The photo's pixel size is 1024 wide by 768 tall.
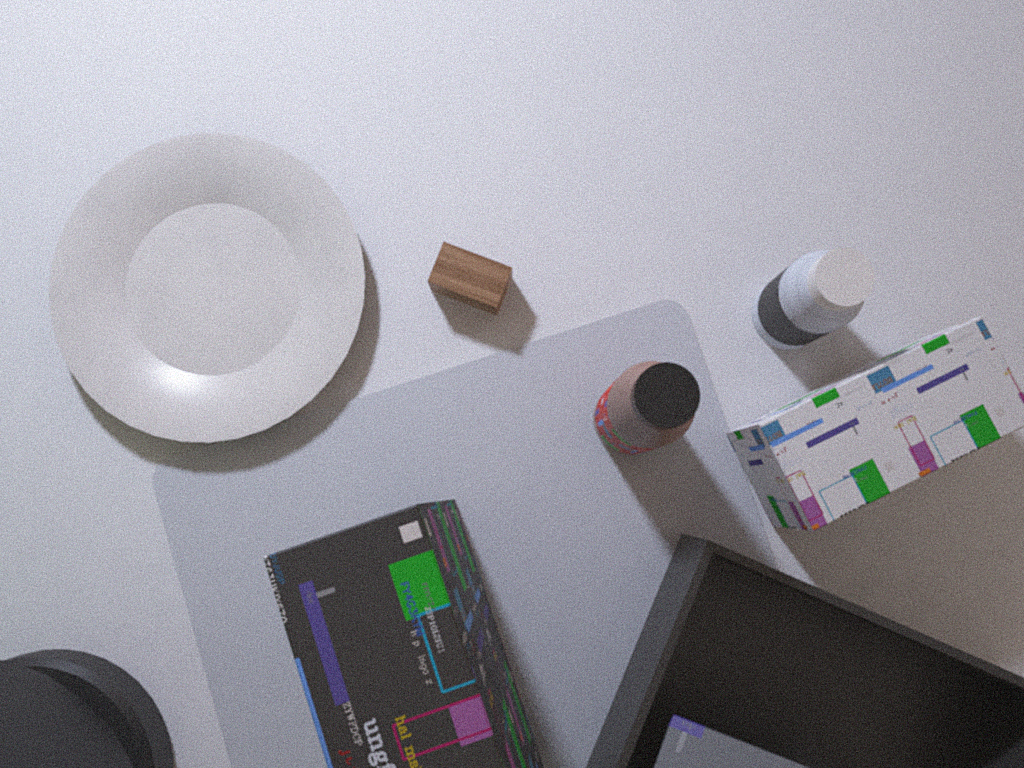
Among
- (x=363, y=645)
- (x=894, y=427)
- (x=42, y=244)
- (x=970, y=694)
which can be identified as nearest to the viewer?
(x=363, y=645)

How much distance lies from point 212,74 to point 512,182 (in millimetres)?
201

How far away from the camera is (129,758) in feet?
1.649

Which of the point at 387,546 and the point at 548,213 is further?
the point at 548,213

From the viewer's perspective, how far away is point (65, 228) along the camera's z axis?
1.822ft

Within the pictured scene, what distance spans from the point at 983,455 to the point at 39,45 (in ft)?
2.079

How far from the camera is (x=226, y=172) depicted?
0.564 m

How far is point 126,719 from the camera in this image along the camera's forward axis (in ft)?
1.657

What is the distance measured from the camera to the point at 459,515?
0.543m

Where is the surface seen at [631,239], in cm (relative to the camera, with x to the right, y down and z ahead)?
(7.3, -8.9, 57.2)

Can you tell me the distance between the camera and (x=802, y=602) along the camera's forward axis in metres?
0.542

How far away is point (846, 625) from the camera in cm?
54.1

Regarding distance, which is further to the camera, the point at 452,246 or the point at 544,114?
the point at 544,114

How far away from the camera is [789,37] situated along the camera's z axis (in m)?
0.587

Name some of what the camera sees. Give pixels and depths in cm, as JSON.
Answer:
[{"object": "bottle", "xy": [812, 297], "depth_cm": 47.9}, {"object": "plate", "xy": [206, 287], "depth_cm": 56.2}]

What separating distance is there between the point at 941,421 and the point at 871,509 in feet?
0.301

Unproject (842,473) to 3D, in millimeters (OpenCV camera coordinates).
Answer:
(169, 46, 477)

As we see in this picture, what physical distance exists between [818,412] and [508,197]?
227mm
